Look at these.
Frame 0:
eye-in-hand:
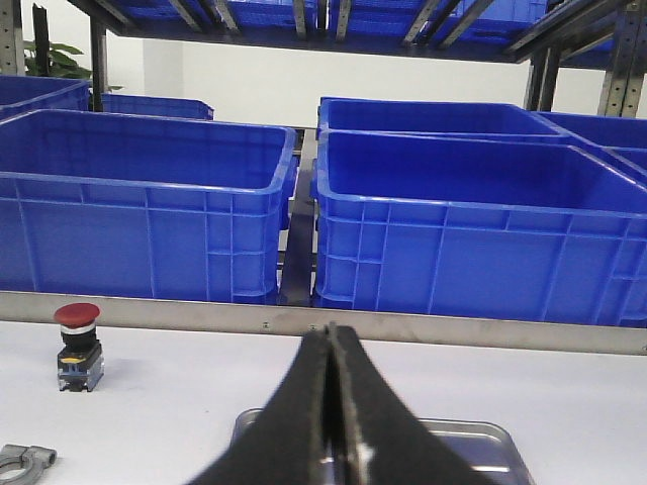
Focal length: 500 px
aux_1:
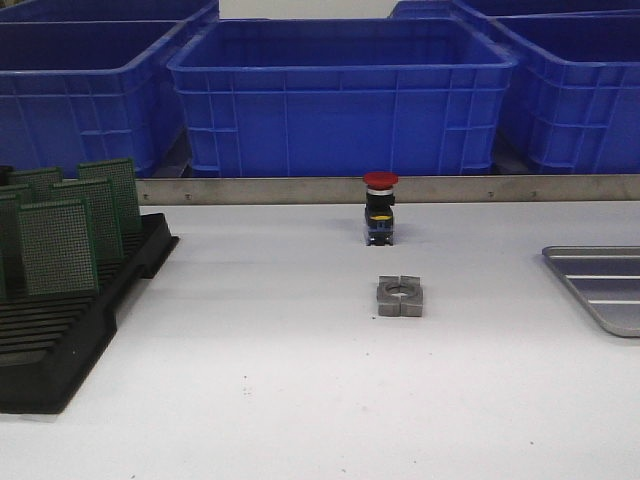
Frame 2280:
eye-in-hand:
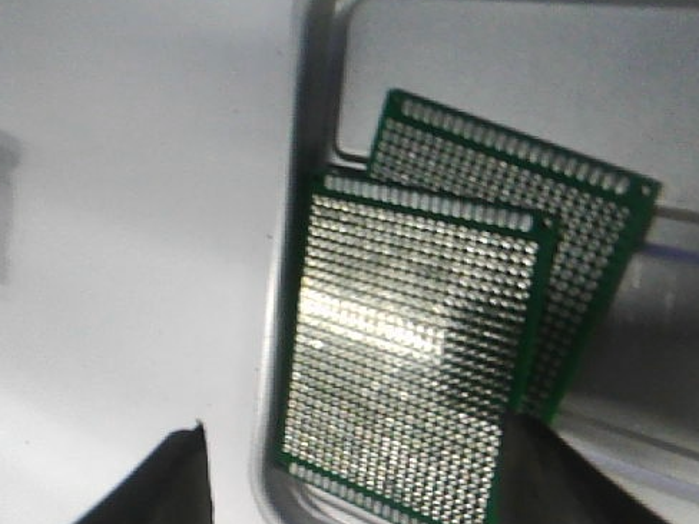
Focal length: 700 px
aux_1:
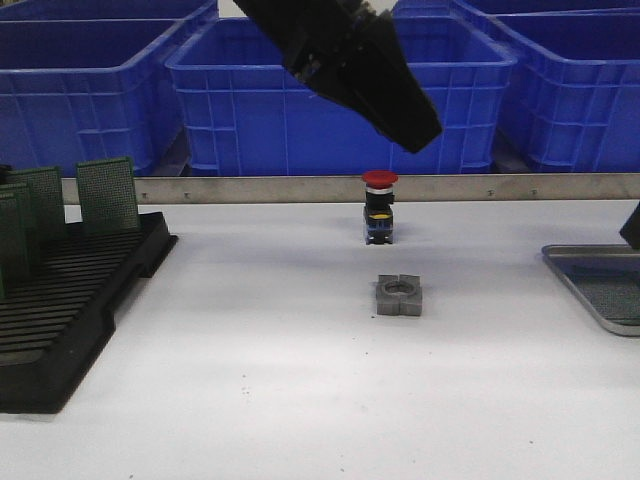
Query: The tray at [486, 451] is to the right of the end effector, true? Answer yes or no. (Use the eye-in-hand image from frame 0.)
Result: Yes.
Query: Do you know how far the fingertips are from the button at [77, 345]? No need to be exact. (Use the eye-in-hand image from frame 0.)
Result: 42 cm.
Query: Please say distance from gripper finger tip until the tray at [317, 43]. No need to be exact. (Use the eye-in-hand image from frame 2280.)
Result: 10 cm.
